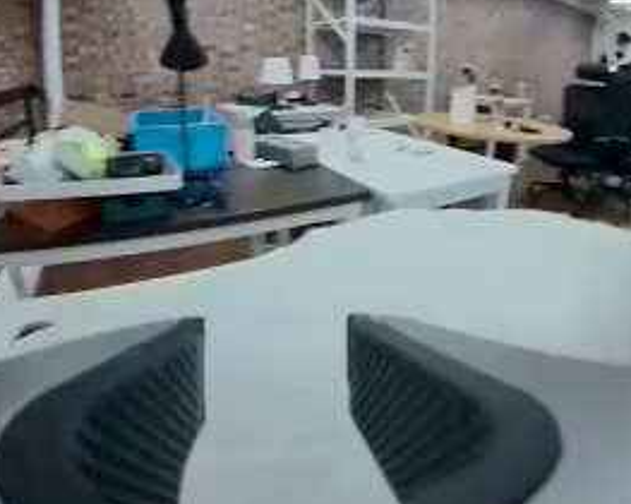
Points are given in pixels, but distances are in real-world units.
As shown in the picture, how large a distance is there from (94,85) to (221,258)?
164.5 cm

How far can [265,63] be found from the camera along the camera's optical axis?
6.888ft

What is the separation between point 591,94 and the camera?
2680 mm

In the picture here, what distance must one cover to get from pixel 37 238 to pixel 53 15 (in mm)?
2224

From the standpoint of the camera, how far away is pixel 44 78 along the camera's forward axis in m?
1.975

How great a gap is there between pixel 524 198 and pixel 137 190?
10.982ft

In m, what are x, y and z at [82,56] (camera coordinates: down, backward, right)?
(-1.346, -2.035, -1.698)

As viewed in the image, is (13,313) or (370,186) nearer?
(13,313)

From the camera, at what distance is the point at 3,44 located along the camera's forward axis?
1.713 metres

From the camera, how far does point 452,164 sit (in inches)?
46.97

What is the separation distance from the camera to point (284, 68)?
2114 millimetres

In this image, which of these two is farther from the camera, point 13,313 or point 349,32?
point 349,32

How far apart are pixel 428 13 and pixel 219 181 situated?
140.50 inches

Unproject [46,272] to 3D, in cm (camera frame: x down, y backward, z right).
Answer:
(19.1, -171.1, -143.5)

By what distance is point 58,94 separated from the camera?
1.983 metres

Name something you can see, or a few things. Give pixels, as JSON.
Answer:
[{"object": "pillow", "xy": [517, 282]}]

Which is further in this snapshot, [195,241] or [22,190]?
[195,241]

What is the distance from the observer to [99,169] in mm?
672
